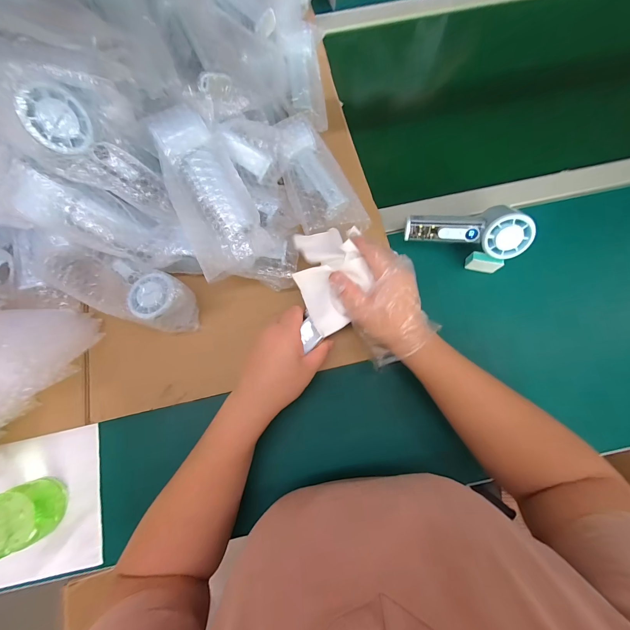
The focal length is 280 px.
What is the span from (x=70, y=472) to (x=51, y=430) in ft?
0.190

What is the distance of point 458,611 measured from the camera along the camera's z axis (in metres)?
0.169

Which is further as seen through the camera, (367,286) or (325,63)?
(325,63)

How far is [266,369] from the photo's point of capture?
29.0 cm

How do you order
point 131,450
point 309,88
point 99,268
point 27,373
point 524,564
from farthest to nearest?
1. point 309,88
2. point 131,450
3. point 99,268
4. point 27,373
5. point 524,564

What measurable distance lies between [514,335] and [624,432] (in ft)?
1.015

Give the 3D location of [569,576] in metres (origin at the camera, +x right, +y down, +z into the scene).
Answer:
(0.162, 0.167, 0.181)

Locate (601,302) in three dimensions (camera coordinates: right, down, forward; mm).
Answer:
(627, -27, 622)

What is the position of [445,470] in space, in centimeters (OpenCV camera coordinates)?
(16.4, 19.5, 35.4)

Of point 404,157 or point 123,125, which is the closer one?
point 123,125

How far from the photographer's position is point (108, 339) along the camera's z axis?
0.388 m

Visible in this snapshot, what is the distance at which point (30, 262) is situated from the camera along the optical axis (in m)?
0.356

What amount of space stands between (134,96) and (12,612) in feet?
5.696

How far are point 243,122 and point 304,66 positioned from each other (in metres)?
0.185

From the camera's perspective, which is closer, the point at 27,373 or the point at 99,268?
the point at 27,373

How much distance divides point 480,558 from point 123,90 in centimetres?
51.2

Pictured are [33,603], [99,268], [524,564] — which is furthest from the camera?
[33,603]

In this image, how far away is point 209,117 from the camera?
338 mm

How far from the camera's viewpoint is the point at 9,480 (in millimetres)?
344

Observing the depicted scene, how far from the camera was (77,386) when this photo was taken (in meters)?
0.354

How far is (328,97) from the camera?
47.7 centimetres

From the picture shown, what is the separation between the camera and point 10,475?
0.345 m

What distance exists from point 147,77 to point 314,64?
0.269 m
